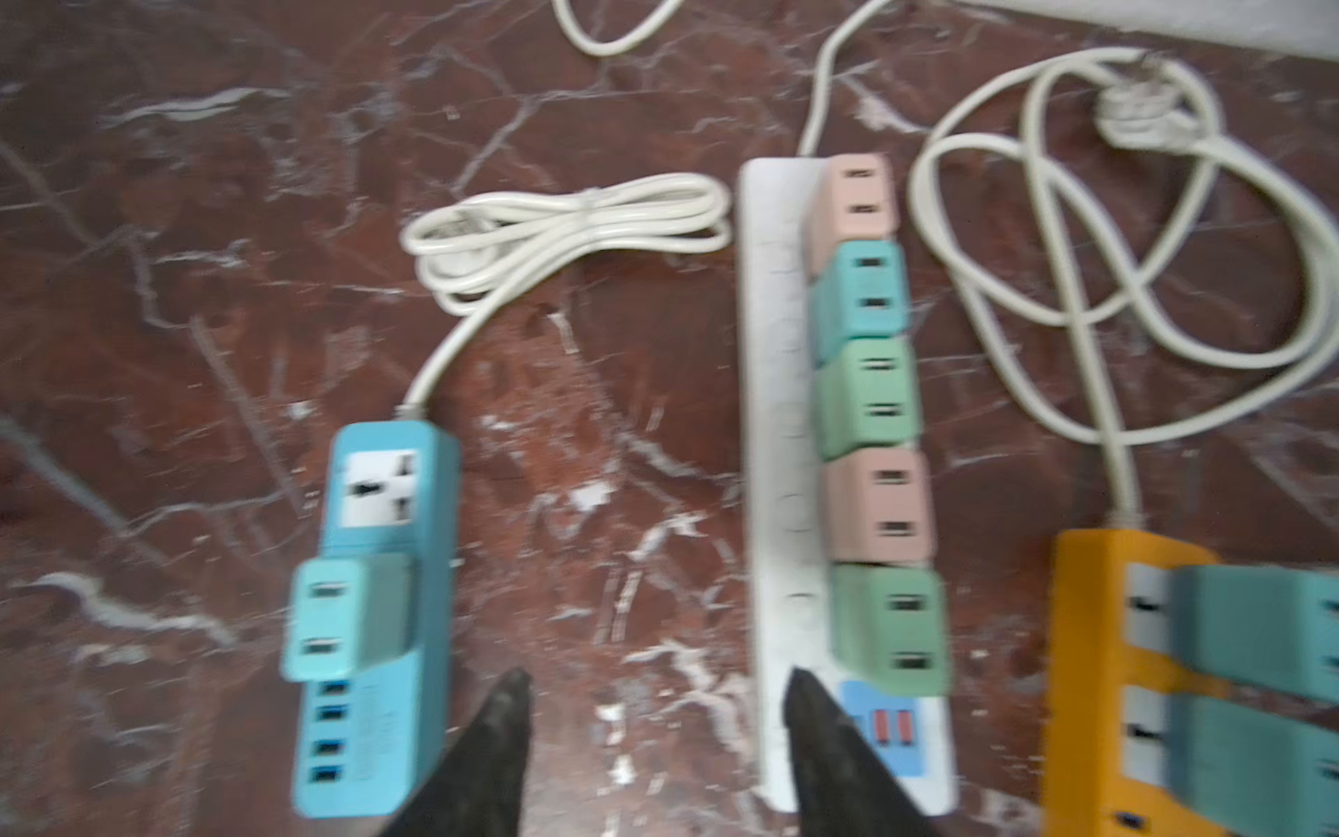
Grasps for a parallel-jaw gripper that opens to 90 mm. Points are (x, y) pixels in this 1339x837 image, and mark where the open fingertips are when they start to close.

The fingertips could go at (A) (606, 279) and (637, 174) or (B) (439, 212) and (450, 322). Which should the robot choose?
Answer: A

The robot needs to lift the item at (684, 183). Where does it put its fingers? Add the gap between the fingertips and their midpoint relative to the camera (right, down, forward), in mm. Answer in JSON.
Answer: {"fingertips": [[513, 188], [585, 292]], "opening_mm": 82, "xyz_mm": [-62, -102, 283]}

